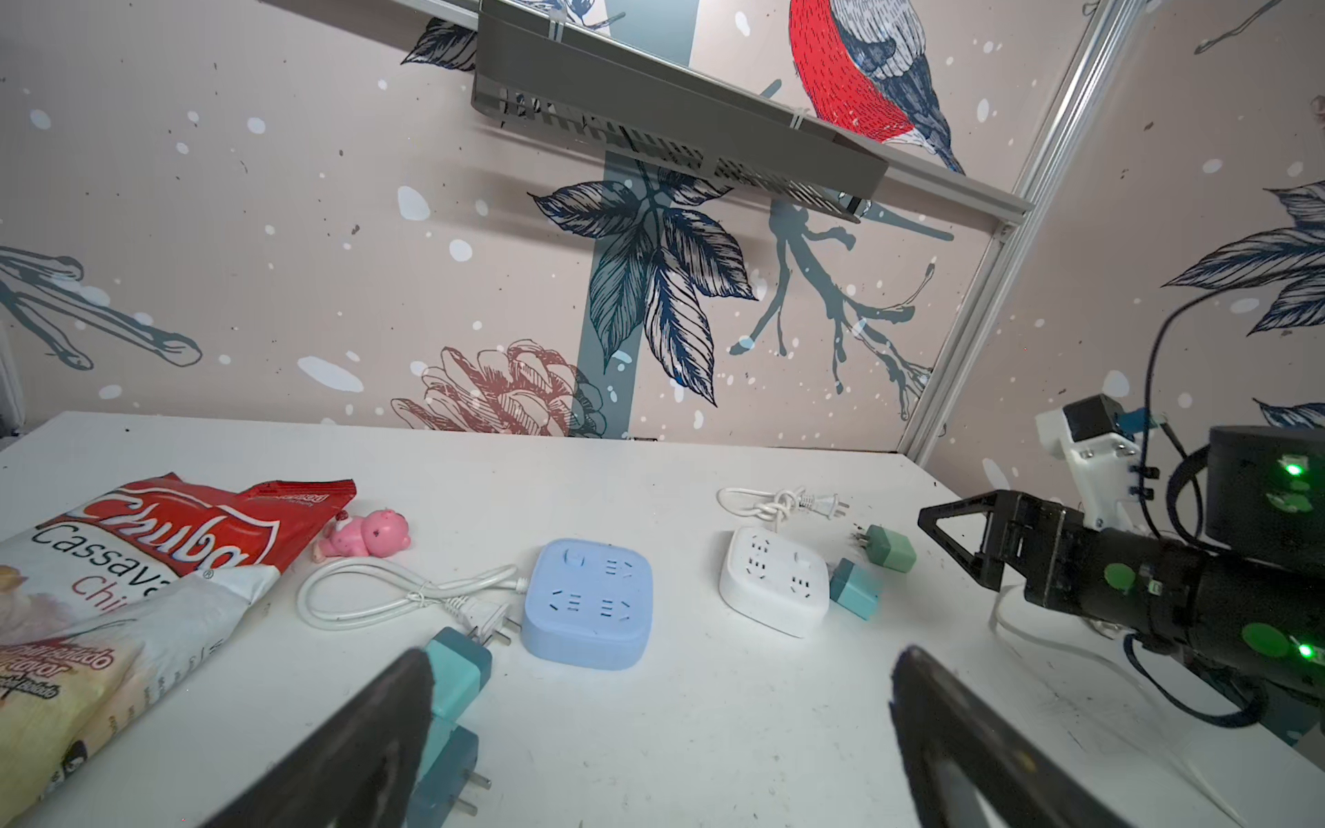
**Question:** What's the power strip at (775, 573)'s width?
**Answer:** around 98 millimeters

**Question:** Depth-wise, the power strip at (775, 573) or the green plug at (885, 544): which comes first?
**Answer:** the power strip

**Question:** Calculate the distance from the power strip at (775, 573) to the green plug at (885, 544).
**Answer:** around 181 millimeters

